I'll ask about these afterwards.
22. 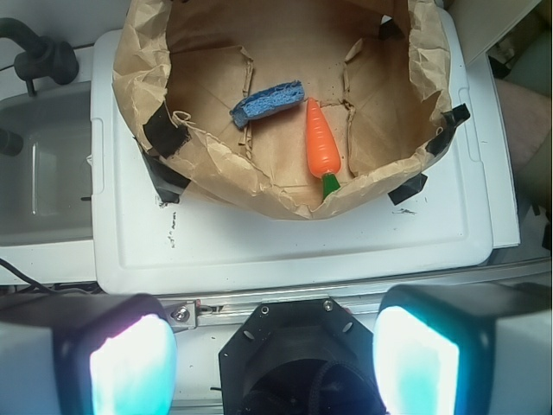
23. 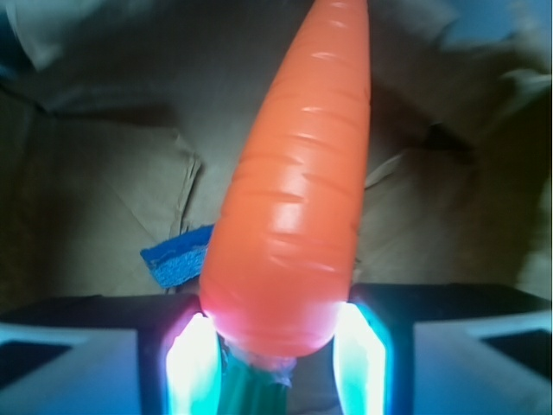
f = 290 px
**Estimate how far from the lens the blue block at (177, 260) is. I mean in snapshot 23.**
approximately 139 millimeters

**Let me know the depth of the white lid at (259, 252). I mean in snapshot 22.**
approximately 290 millimeters

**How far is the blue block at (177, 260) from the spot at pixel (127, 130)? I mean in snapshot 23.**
approximately 91 millimeters

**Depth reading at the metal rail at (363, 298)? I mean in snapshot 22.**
approximately 283 millimeters

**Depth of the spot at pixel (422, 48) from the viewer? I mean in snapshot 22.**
approximately 195 millimeters

